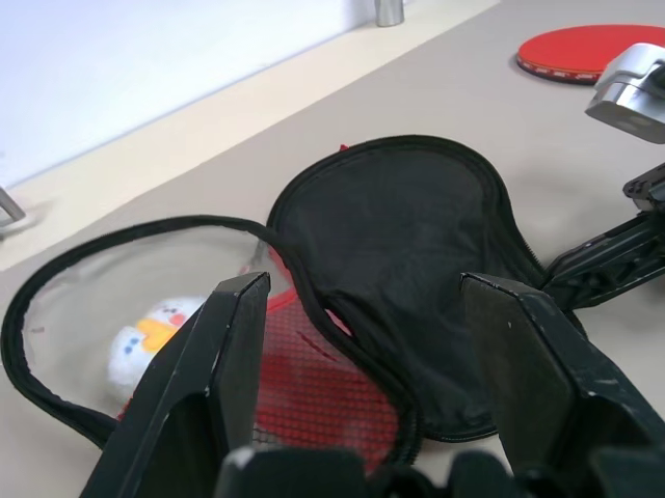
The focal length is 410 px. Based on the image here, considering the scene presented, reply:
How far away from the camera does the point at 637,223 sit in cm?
19.7

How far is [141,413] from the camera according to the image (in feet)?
0.192

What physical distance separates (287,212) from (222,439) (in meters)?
0.248

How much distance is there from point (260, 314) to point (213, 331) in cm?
2.1

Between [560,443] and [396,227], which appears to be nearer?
[560,443]

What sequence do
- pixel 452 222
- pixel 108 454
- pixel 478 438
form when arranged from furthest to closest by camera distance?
pixel 452 222, pixel 478 438, pixel 108 454

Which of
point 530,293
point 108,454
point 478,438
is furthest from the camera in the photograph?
point 478,438

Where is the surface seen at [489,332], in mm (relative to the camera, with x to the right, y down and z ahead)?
(34, 17, 87)

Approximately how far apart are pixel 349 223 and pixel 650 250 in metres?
0.171

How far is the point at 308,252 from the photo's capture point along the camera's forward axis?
0.274 metres

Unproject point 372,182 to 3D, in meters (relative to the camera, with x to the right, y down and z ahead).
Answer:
(0.031, -0.055, 0.310)

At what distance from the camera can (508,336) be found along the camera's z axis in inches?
3.08

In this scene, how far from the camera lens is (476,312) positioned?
0.315ft

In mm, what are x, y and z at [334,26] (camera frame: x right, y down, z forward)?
(4, -436, 771)

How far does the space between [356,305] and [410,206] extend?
3.67 inches

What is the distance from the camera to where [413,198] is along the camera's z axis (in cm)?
29.1

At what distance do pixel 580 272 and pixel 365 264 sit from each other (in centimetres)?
11.8

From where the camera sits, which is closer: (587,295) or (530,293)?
(530,293)

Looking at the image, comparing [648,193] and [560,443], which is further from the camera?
[648,193]

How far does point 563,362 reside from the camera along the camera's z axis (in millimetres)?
63

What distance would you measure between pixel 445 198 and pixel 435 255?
0.052m

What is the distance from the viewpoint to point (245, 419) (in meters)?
0.075

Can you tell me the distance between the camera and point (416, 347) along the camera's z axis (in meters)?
0.210
